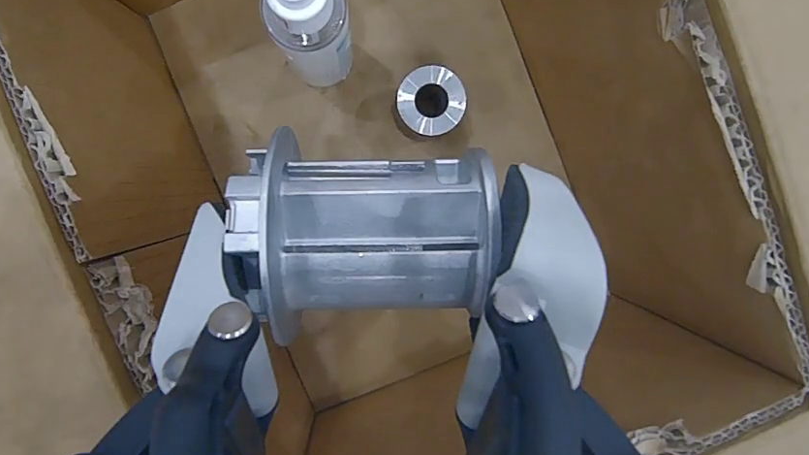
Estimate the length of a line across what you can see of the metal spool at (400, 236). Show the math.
True span ≈ 5.9 cm
Edges: (225, 236), (500, 236)
Apparent span = 500 - 225 = 275 px
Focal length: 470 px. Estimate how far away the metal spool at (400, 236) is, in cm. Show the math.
Depth = focal length * true span / apparent span = 470 * 5.9 / 275 = 10.1 cm
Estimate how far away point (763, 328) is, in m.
0.174
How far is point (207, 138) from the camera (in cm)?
31.1
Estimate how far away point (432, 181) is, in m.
0.106
